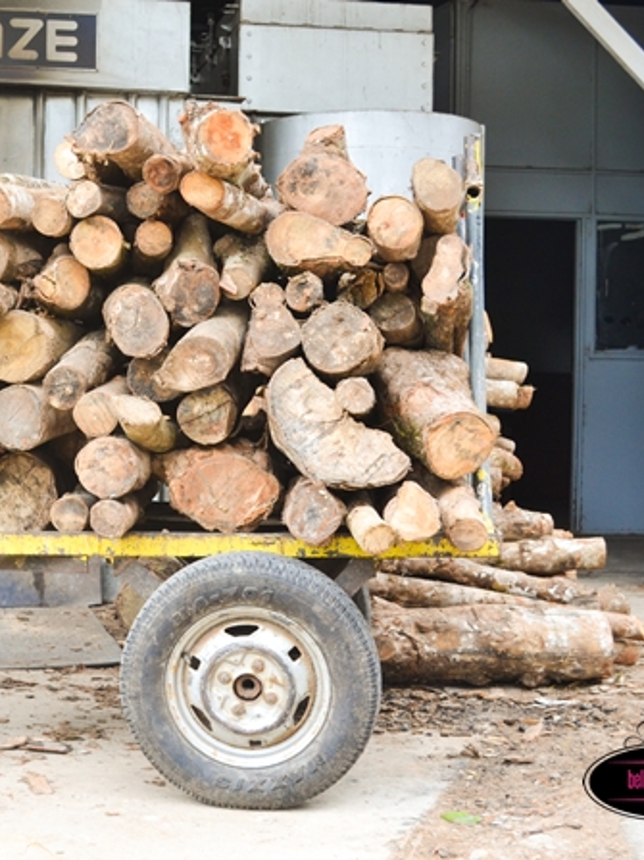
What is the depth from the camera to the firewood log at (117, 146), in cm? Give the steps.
Edge pixels: (78, 124), (140, 180)
True span parallel to the image plane: about 28.4 cm
Span in pixels = sqrt((140 - 78)^2 + (180 - 124)^2) = 84 px
Focal length: about 1300 px
Distance = focal length * true span / span in pixels = 1300 * 28.4 / 84 = 439.5 cm
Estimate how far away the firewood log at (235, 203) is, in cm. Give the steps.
Edge pixels: (179, 183), (271, 221)
True span parallel to the image plane: about 35.1 cm
Span in pixels = sqrt((271 - 179)^2 + (221 - 183)^2) = 100 px
Distance = focal length * true span / span in pixels = 1300 * 35.1 / 100 = 456.3 cm
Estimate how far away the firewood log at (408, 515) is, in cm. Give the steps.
Edge pixels: (411, 480), (411, 542)
True span parallel to the image plane: about 20.4 cm
Span in pixels = 542 - 480 = 62 px
Distance = focal length * true span / span in pixels = 1300 * 20.4 / 62 = 427.7 cm
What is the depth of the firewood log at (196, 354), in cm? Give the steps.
Edge pixels: (161, 388), (244, 305)
True span parallel to the image plane: about 40.2 cm
Span in pixels = sqrt((244 - 161)^2 + (388 - 305)^2) = 117 px
Distance = focal length * true span / span in pixels = 1300 * 40.2 / 117 = 446.7 cm
